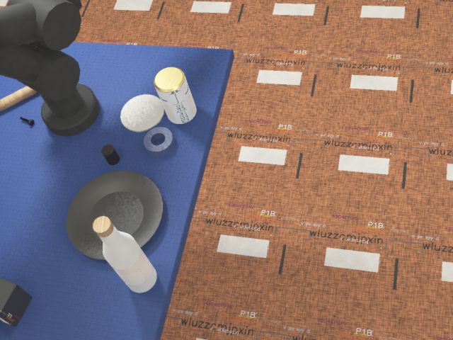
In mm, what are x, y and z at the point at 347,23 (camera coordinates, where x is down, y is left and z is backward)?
(-591, -491, -2612)

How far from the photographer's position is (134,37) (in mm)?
2780

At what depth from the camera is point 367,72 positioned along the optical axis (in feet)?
8.099

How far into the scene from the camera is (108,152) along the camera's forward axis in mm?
1360

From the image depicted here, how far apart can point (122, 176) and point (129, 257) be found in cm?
28.6

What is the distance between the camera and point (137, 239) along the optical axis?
4.175 feet

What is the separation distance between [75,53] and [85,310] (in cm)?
66.8

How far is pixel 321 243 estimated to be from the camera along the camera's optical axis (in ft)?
7.011

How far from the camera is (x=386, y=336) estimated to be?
6.377 feet

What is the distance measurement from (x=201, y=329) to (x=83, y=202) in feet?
2.848

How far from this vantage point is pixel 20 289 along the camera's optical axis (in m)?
1.214

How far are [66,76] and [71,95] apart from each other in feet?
0.230

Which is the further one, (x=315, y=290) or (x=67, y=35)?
(x=315, y=290)

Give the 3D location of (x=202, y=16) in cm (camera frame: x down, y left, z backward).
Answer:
(-65.9, 10.2, -277.6)

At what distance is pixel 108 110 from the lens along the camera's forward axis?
147.3 centimetres

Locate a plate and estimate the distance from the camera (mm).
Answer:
(118,203), 1332 mm

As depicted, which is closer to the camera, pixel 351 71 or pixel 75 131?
pixel 75 131
